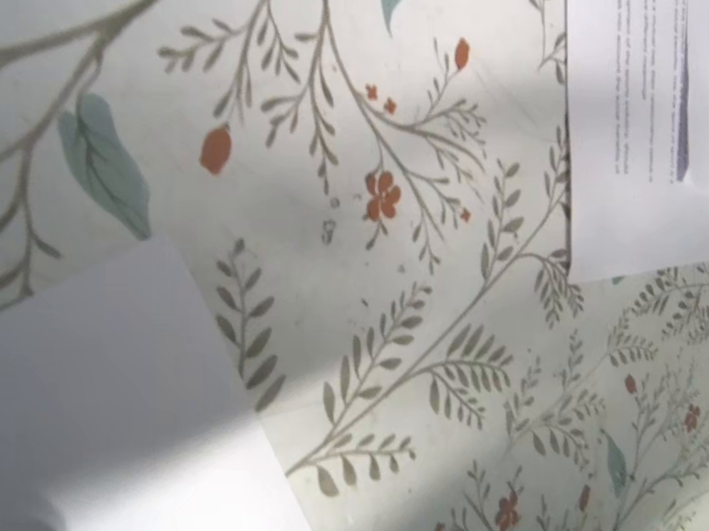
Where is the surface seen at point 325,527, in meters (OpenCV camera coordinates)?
(-0.008, 0.066, 0.124)

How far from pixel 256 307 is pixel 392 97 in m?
0.067

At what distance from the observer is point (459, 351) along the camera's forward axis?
0.154 m

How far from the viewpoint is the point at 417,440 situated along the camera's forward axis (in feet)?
0.471

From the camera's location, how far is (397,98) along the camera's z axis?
0.454 ft

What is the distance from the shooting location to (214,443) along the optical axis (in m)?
0.107

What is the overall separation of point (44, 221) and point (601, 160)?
0.620ft

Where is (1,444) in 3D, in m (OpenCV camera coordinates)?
(-0.067, 0.032, 0.082)

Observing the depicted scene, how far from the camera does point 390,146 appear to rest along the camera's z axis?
0.137 metres

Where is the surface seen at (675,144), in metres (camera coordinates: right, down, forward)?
(0.140, -0.049, 0.230)

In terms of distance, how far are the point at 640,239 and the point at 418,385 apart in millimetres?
129

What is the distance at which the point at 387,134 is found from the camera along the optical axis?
0.448 feet

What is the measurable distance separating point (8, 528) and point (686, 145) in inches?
11.00

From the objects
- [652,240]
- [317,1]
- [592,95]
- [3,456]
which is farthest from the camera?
[652,240]

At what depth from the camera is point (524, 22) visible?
17.0 centimetres

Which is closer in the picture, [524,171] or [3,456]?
[3,456]

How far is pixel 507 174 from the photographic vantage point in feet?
0.543

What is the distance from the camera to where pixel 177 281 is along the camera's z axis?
0.336 ft

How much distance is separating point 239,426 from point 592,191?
15.5 centimetres

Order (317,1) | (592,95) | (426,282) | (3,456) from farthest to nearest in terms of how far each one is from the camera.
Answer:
1. (592,95)
2. (426,282)
3. (317,1)
4. (3,456)

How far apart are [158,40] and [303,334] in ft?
0.228

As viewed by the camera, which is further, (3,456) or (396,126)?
(396,126)
